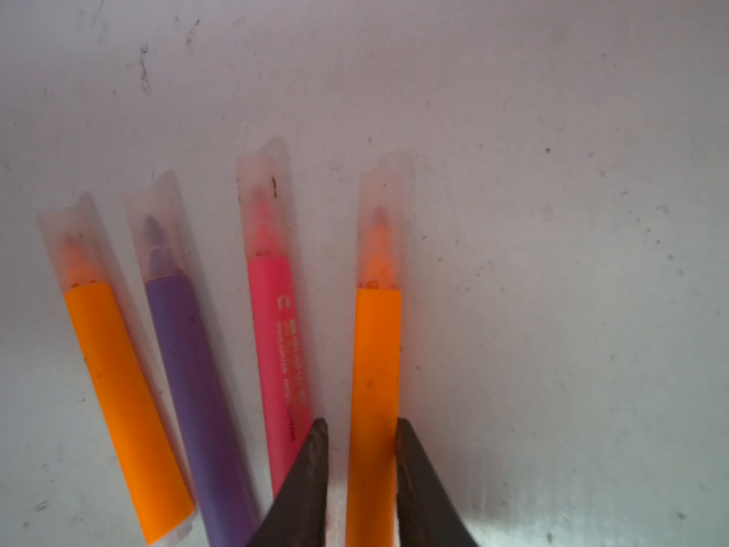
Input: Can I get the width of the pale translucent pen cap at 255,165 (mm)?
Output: 14 mm
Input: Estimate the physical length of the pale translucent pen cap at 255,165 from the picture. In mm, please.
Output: 37 mm
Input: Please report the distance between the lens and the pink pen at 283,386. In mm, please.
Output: 106 mm
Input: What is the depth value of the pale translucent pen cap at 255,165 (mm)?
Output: 116 mm
